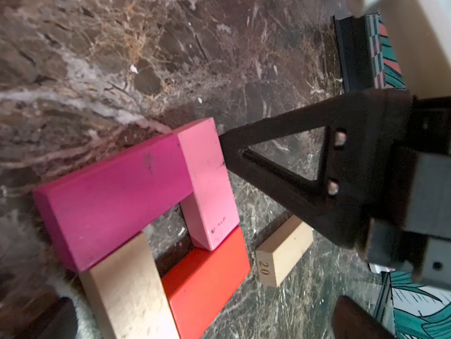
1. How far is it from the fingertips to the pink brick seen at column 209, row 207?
5.0 cm
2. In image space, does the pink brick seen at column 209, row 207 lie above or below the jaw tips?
above
